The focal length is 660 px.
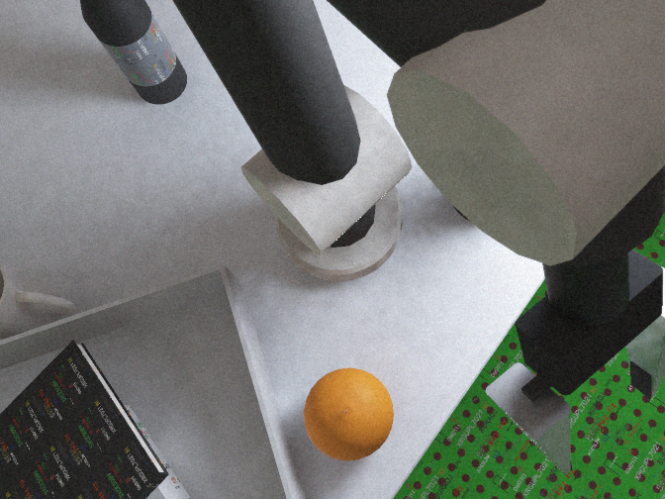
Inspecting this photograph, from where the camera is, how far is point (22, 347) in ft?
2.140

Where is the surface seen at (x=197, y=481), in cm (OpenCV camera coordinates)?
(-13.0, 22.4, 64.4)

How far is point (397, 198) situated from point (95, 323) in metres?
0.323

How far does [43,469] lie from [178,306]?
0.646 ft

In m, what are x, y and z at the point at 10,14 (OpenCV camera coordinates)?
(-0.392, -0.287, 0.828)

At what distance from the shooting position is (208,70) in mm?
779

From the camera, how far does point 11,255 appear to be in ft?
2.410

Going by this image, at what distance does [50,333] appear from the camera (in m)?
0.642

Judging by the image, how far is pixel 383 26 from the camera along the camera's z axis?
0.819 feet

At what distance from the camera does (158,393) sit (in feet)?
2.206

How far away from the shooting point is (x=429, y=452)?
137.7 centimetres

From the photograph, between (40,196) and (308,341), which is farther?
(40,196)

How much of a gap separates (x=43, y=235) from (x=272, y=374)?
0.300m

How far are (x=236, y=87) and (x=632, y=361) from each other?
33.8cm

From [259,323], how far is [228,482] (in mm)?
157

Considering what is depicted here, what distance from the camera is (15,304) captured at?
2.065ft

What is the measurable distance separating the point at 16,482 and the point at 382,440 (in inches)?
12.27

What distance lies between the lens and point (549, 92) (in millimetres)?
213

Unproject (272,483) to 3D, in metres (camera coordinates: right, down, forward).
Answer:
(-0.057, 0.225, 0.636)
